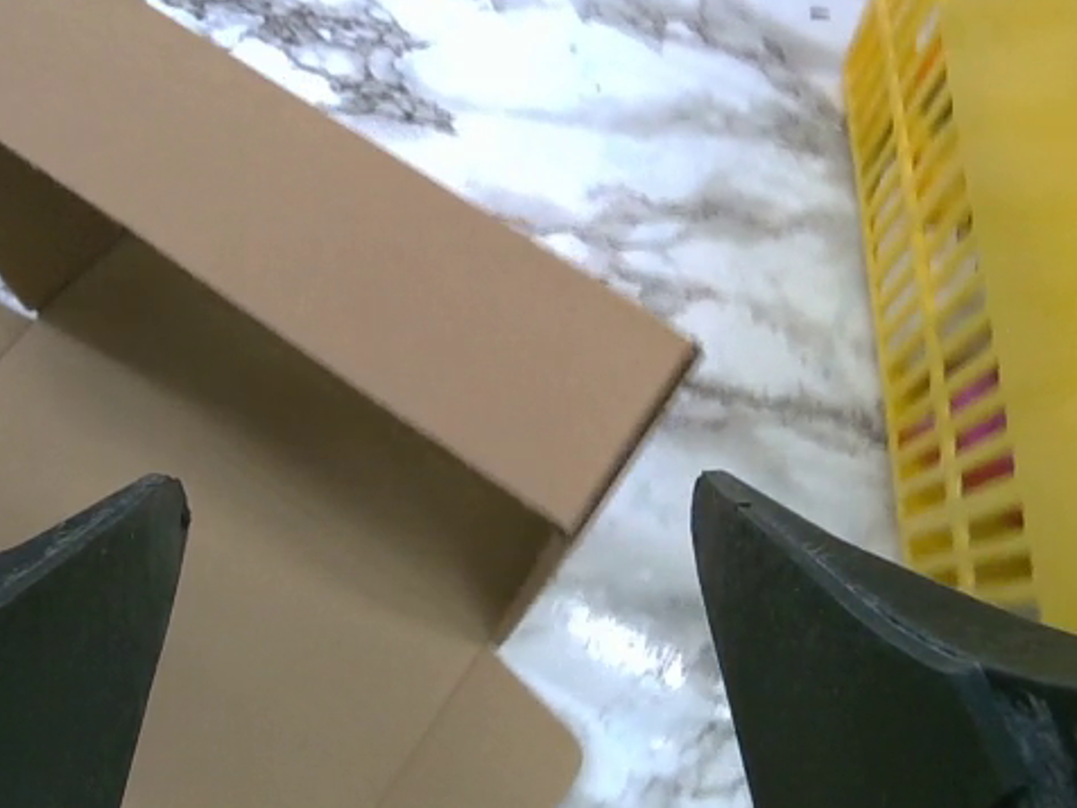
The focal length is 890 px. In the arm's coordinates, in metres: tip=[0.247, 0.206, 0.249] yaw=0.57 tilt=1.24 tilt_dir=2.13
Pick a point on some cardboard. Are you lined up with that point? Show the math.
Cardboard: pixel (397, 401)
Spot straight below the gripper: (440, 628)
Gap right in the picture ≈ -0.009 m
Gap up in the picture ≈ 0.034 m
Picture right, in the arm's axes = (cos(yaw), sin(yaw)) = (cos(0.57), sin(0.57)) = (0.842, 0.540)
Picture up, in the arm's axes = (-sin(yaw), cos(yaw)) = (-0.540, 0.842)
Move = gap right × picture right + gap up × picture up = -0.009 × (0.842, 0.540) + 0.034 × (-0.540, 0.842) = (-0.026, 0.024) m
Goal = tip + move = (0.247, 0.206) + (-0.026, 0.024) = (0.221, 0.230) m
Distance to move = √((-0.026)² + 0.024²) = 0.035 m
Lined up (within 0.02 m)? 0.035 ≥ 0.02, so no
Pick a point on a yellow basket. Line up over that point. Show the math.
Yellow basket: pixel (1019, 50)
Spot straight below the gripper: (440, 628)
Gap right in the picture ≈ 0.187 m
Gap up in the picture ≈ 0.162 m
Picture right, in the arm's axes = (cos(yaw), sin(yaw)) = (cos(0.57), sin(0.57)) = (0.842, 0.540)
Picture up, in the arm's axes = (-sin(yaw), cos(yaw)) = (-0.540, 0.842)
Move = gap right × picture right + gap up × picture up = 0.187 × (0.842, 0.540) + 0.162 × (-0.540, 0.842) = (0.070, 0.237) m
Goal = tip + move = (0.247, 0.206) + (0.070, 0.237) = (0.317, 0.443) m
Distance to move = √(0.070² + 0.237²) = 0.247 m
Lined up before the move (within 0.02 m)? 0.247 ≥ 0.02, so no
